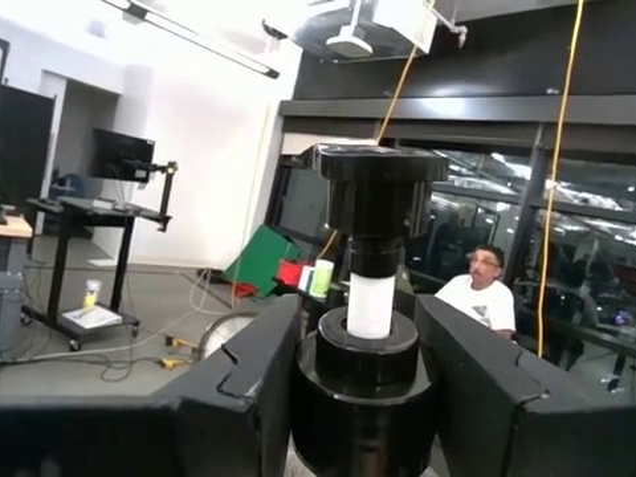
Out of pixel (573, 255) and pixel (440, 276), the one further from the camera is pixel (440, 276).
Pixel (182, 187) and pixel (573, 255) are 4.13m apart.
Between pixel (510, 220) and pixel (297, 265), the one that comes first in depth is pixel (297, 265).
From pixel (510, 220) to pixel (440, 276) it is 0.75m.
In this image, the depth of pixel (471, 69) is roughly 3.54m.
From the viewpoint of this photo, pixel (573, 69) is 2.95m away.
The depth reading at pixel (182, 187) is 5.17m.
